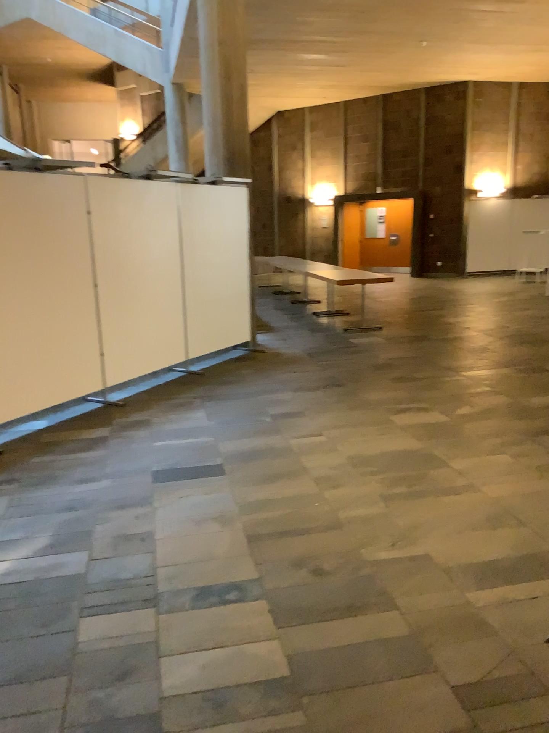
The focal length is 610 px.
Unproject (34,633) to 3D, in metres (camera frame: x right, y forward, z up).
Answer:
(-0.93, 2.39, -1.07)

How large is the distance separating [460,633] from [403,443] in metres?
1.96

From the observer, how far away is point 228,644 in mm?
2297

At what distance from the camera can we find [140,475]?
12.6 feet

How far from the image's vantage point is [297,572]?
2.77m

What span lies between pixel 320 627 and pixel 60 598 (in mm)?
1111

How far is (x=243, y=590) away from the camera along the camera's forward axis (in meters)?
2.64

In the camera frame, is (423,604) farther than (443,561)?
No

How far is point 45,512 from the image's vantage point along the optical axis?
3385 millimetres

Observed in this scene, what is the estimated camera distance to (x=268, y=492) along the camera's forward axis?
3.57 metres

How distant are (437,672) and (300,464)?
1.94 metres

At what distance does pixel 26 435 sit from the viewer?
4605 millimetres

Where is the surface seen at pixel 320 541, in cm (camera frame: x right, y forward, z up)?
(23, 304, -91)

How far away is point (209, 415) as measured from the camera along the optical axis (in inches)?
192

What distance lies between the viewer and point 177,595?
2600mm

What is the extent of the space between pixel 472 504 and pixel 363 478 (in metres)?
0.66

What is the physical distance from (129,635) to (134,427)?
2464mm

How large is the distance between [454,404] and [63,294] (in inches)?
126

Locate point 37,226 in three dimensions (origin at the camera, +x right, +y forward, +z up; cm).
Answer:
(-175, 453, 98)
